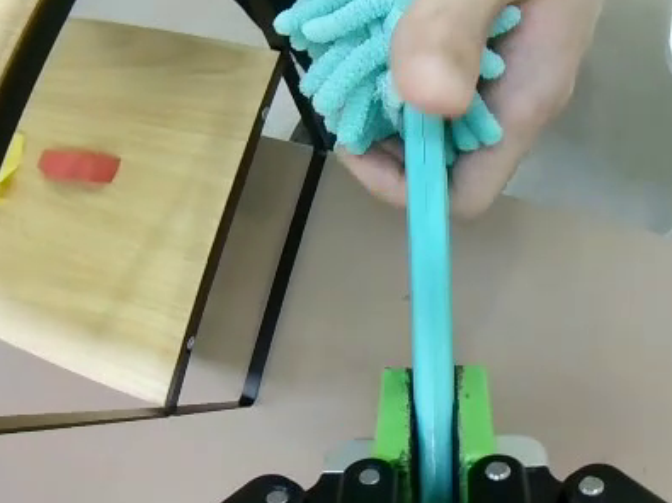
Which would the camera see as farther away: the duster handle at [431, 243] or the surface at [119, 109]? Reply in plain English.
The farther one is the surface at [119, 109].
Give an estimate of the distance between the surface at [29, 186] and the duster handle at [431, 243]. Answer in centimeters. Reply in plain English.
Just about 30.0 cm.
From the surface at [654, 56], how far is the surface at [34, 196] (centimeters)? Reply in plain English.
Just about 141.6 cm.
